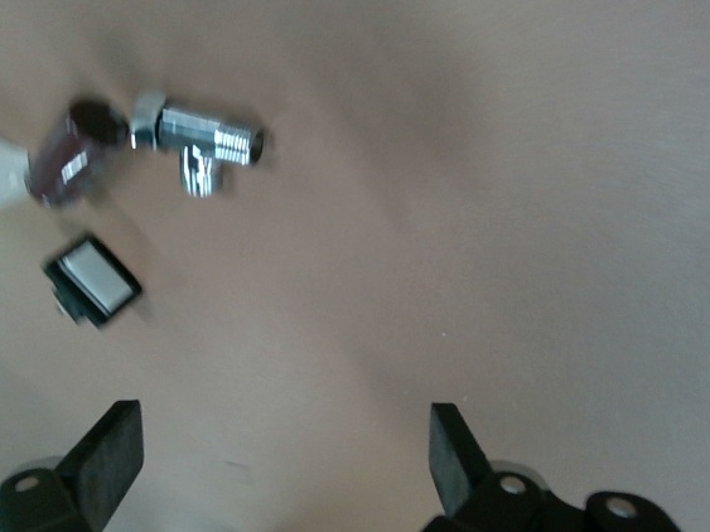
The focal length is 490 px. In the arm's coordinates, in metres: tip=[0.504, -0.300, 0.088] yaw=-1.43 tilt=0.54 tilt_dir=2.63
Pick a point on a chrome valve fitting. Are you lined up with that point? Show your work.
Chrome valve fitting: pixel (207, 139)
Going straight down, the gripper lands at: (361, 280)
Offset right in the image: about -0.065 m
Offset up in the image: about 0.072 m
Image right, in the arm's axes = (cos(yaw), sin(yaw)) = (cos(-1.43), sin(-1.43)) = (0.140, -0.990)
Image up, in the arm's axes = (-sin(yaw), cos(yaw)) = (0.990, 0.140)
Move = offset right * image right + offset up * image up = -0.065 * (0.140, -0.990) + 0.072 * (0.990, 0.140) = (0.062, 0.074) m
Goal = tip + move = (0.504, -0.300) + (0.062, 0.074) = (0.566, -0.226) m
Distance to move = sqrt(0.062^2 + 0.074^2) = 0.097 m
Lined up (within 0.02 m)? 0.097 >= 0.02, so no
